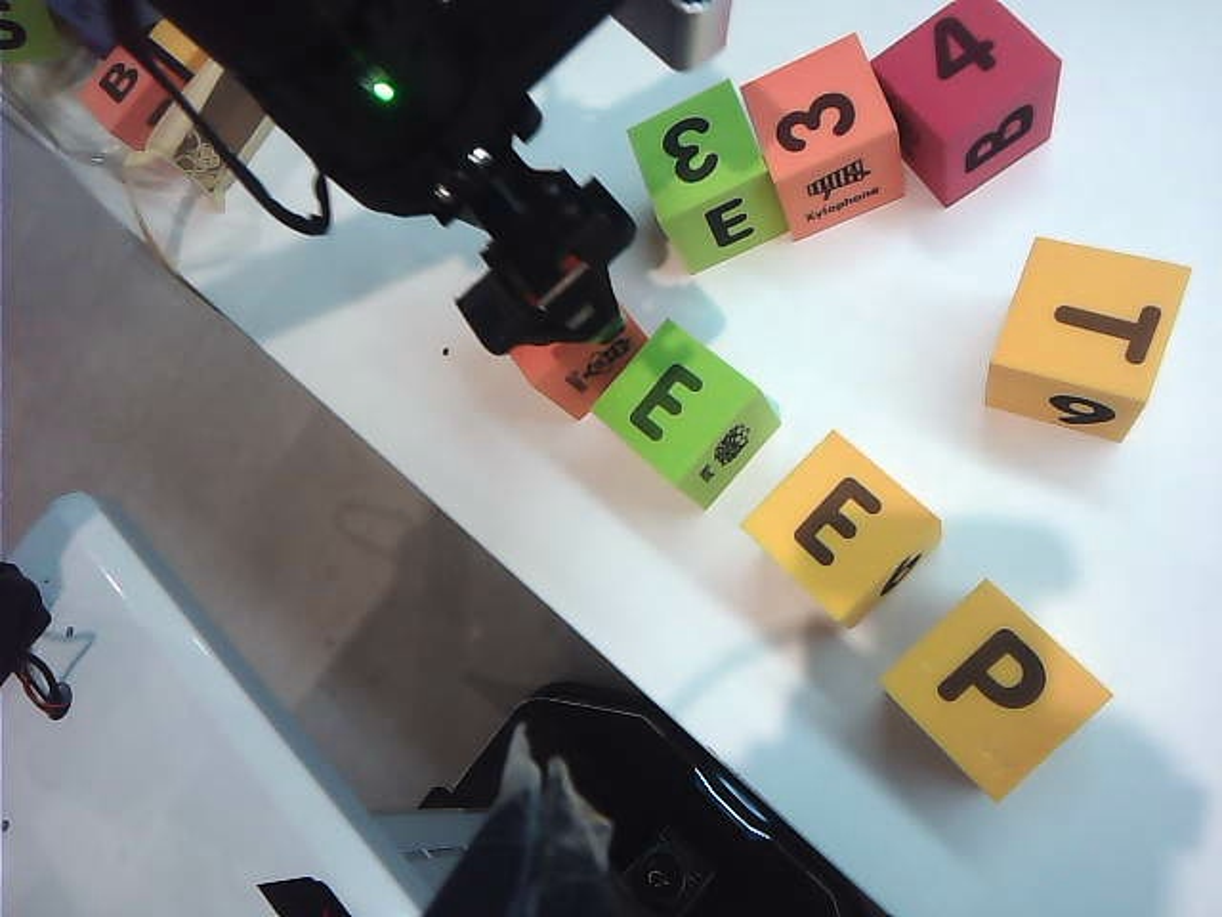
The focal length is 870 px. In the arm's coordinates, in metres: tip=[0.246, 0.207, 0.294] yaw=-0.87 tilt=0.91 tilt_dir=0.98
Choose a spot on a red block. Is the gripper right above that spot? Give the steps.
Red block: pixel (969, 81)
Going straight down, the gripper lands at: (839, 759)
Gap right in the image ≈ 0.069 m
Gap up in the image ≈ 0.246 m
Image right, in the arm's axes = (cos(yaw), sin(yaw)) = (cos(-0.87), sin(-0.87)) = (0.645, -0.764)
Image up, in the arm's axes = (-sin(yaw), cos(yaw)) = (0.764, 0.645)
Move = gap right × image right + gap up × image up = 0.069 × (0.645, -0.764) + 0.246 × (0.764, 0.645) = (0.232, 0.106) m
New position = tip + move = (0.246, 0.207) + (0.232, 0.106) = (0.478, 0.313) m
Length of the move = √(0.232² + 0.106²) = 0.255 m
Lined up (within 0.02 m)? 0.255 ≥ 0.02, so no
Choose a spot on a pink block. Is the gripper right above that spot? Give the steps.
Pink block: pixel (821, 115)
Going straight down, the gripper lands at: (839, 759)
Gap right in the image ≈ 0.014 m (measured parallel to the ground, though from here the point appears left of the landing spot)
Gap up in the image ≈ 0.246 m
Image right, in the arm's axes = (cos(yaw), sin(yaw)) = (cos(-0.87), sin(-0.87)) = (0.645, -0.764)
Image up, in the arm's axes = (-sin(yaw), cos(yaw)) = (0.764, 0.645)
Move = gap right × image right + gap up × image up = 0.014 × (0.645, -0.764) + 0.246 × (0.764, 0.645) = (0.197, 0.148) m
New position = tip + move = (0.246, 0.207) + (0.197, 0.148) = (0.443, 0.355) m
Length of the move = √(0.197² + 0.148²) = 0.246 m
Lined up (within 0.02 m)? 0.246 ≥ 0.02, so no
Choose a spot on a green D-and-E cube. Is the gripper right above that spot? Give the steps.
Green D-and-E cube: pixel (680, 405)
Going straight down, the gripper lands at: (839, 759)
Gap right in the image ≈ -0.047 m
Gap up in the image ≈ 0.130 m
Image right, in the arm's axes = (cos(yaw), sin(yaw)) = (cos(-0.87), sin(-0.87)) = (0.645, -0.764)
Image up, in the arm's axes = (-sin(yaw), cos(yaw)) = (0.764, 0.645)
Move = gap right × image right + gap up × image up = -0.047 × (0.645, -0.764) + 0.130 × (0.764, 0.645) = (0.069, 0.120) m
New position = tip + move = (0.246, 0.207) + (0.069, 0.120) = (0.315, 0.327) m
Length of the move = √(0.069² + 0.120²) = 0.138 m
Lined up (within 0.02 m)? 0.138 ≥ 0.02, so no
